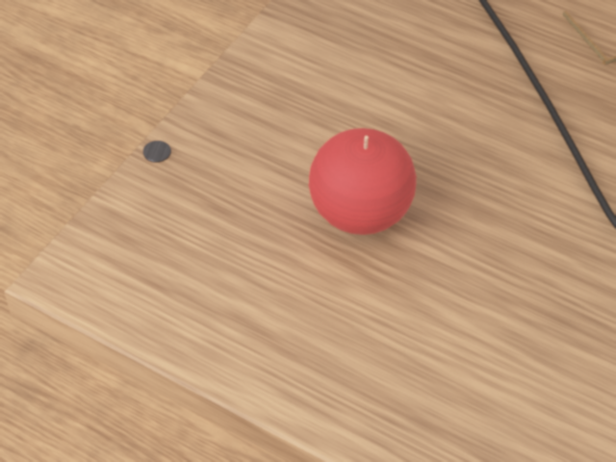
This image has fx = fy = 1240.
1. Guess how far the coin at (x=157, y=151) is from the lens. I need it in centimeters. Number only.
91.3
2. The coin at (x=157, y=151) from the surface at (x=607, y=274), distance, in centimeters? Number only.
33.5
3. What's the z-distance of the surface at (x=179, y=340) from the camera, in centimeters? Number only.
81.3
4. I want to know how far the surface at (x=349, y=131) is from the camera. I need it in centimeters. Number only.
84.8
5. How far back from the lens is the surface at (x=352, y=147), in centimeters? Number only.
83.2
